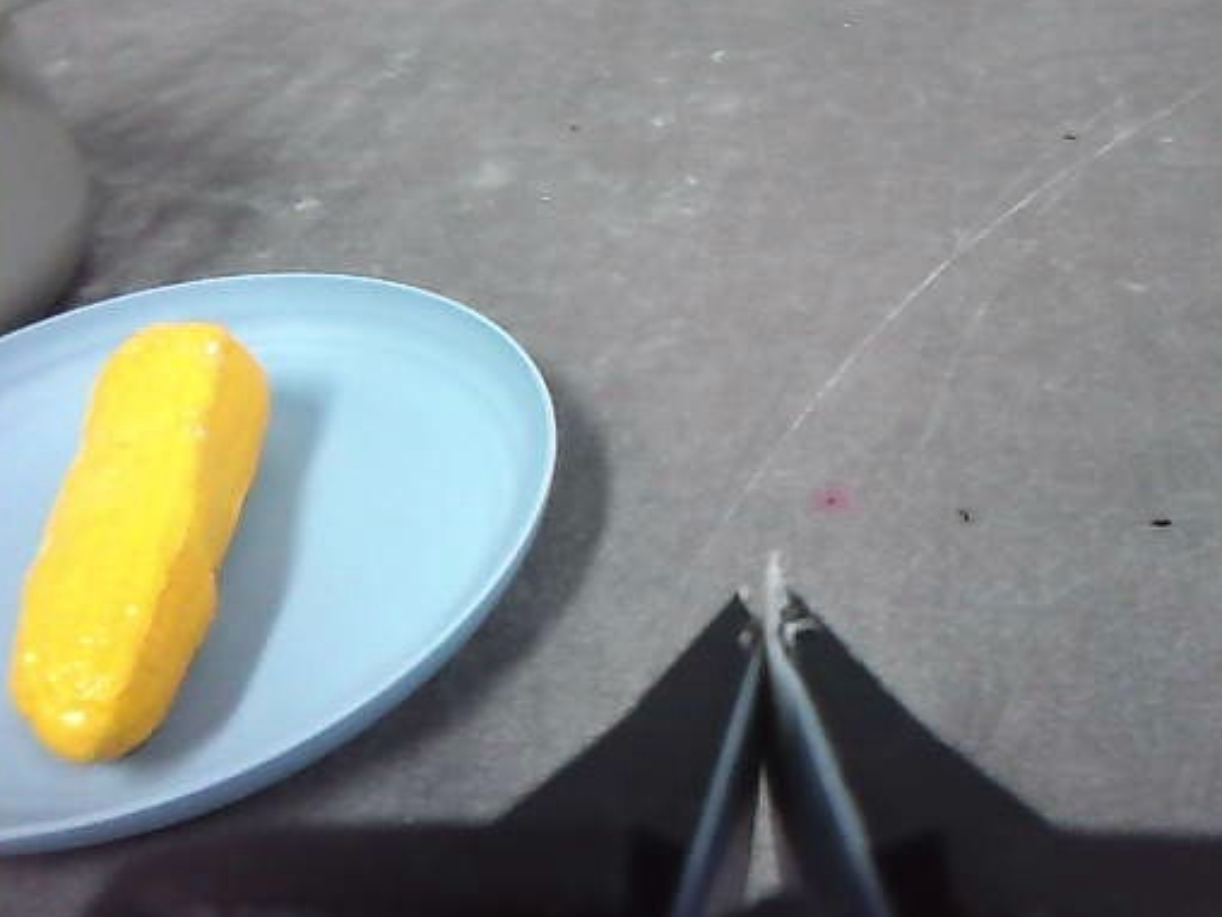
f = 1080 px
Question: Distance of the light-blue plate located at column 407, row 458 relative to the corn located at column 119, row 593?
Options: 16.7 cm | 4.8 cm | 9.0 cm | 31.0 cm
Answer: 9.0 cm

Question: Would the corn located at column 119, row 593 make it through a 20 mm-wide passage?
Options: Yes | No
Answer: No

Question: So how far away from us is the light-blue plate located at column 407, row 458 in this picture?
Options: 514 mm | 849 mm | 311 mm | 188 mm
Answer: 311 mm

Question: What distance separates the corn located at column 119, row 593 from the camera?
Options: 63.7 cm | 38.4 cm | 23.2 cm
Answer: 23.2 cm

